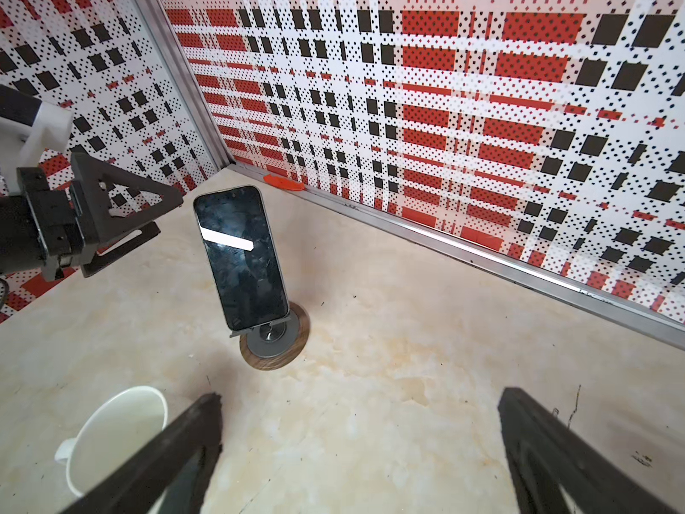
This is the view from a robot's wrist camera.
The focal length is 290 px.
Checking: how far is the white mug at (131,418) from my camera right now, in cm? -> The depth of the white mug at (131,418) is 28.7 centimetres.
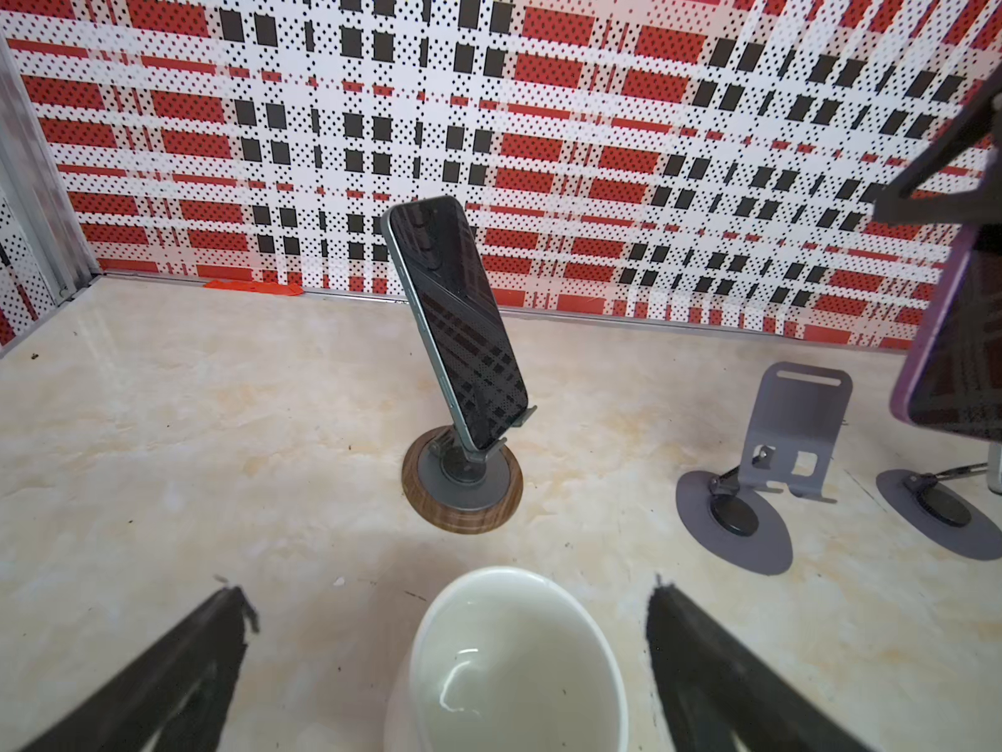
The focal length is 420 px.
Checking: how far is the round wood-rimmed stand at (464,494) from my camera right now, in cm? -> The depth of the round wood-rimmed stand at (464,494) is 30.5 centimetres.
